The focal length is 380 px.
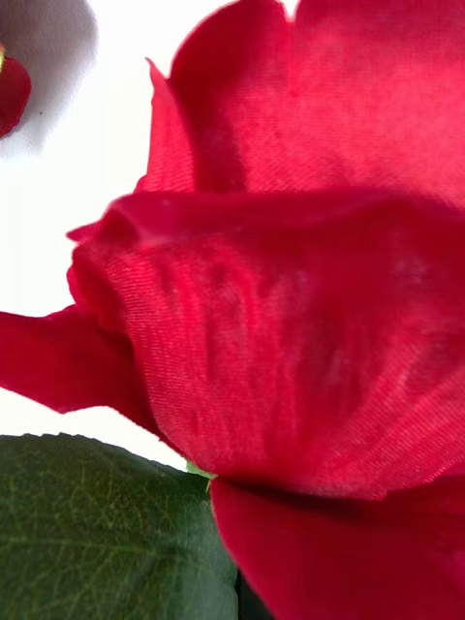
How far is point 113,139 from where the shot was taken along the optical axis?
0.093 meters

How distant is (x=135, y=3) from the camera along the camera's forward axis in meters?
0.089

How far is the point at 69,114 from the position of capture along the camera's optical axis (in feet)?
0.307

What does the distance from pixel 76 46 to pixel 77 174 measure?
1.18 inches

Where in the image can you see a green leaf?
(96, 533)

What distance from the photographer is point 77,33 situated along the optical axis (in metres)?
0.091

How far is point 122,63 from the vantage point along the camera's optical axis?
0.091 meters

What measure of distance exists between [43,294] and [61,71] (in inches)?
2.19

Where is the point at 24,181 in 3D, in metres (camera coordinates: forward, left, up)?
(0.097, 0.052, 0.033)

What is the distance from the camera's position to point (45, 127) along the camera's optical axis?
94mm

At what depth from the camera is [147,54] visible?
0.090 m

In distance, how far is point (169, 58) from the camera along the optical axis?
0.292ft

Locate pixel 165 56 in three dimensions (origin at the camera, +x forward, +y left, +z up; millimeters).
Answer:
(89, 15, 61)

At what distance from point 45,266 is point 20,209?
0.016 m

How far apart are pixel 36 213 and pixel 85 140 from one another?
0.074 feet
